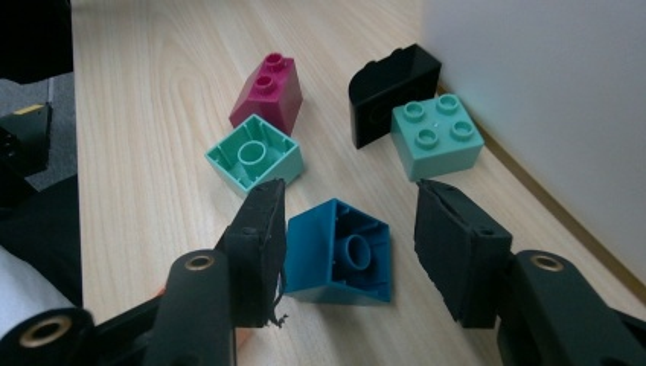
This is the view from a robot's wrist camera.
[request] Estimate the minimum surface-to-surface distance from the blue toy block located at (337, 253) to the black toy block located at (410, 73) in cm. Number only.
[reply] 4.5
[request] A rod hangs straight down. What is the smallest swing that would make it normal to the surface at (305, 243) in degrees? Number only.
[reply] 44
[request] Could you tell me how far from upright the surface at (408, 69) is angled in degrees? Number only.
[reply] 87
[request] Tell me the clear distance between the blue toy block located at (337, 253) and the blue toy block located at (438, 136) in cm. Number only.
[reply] 2.9
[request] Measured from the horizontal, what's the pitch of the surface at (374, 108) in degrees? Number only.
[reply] 88
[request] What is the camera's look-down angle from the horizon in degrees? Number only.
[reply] 58
